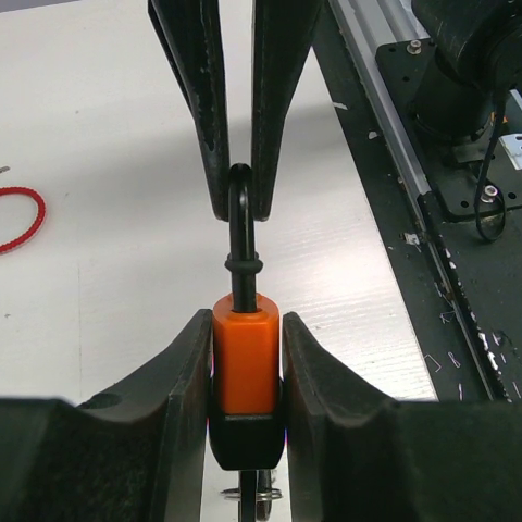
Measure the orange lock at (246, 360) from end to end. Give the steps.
Real size ≈ 2.7 cm
Opposite edges: (246, 313), (246, 414)
Size in pixels = 414 - 313 = 101 px
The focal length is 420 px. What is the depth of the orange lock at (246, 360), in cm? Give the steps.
Distance from the camera = focal length · real size / size in pixels = 420 · 2.7 / 101 = 11.2 cm
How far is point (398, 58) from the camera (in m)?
0.402
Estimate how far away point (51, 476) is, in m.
0.035
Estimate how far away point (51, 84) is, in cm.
41.4
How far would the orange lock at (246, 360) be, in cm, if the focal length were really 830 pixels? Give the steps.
Distance from the camera = focal length · real size / size in pixels = 830 · 2.7 / 101 = 22.2 cm
